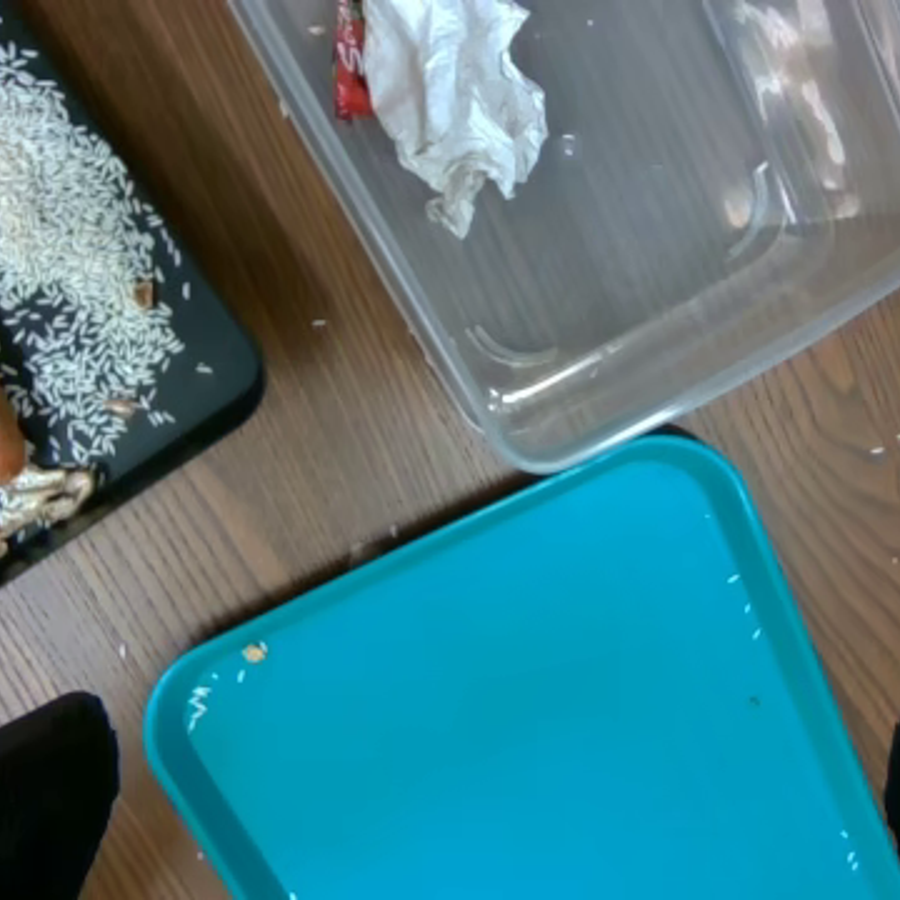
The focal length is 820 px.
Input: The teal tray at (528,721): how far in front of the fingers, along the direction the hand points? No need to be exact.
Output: That'd be 0.23 m.
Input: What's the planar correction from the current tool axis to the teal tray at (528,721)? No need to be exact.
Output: You'd move 0.01 m to the right and 0.22 m down.
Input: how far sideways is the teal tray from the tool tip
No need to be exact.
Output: Estimate: 0.01 m to the right.
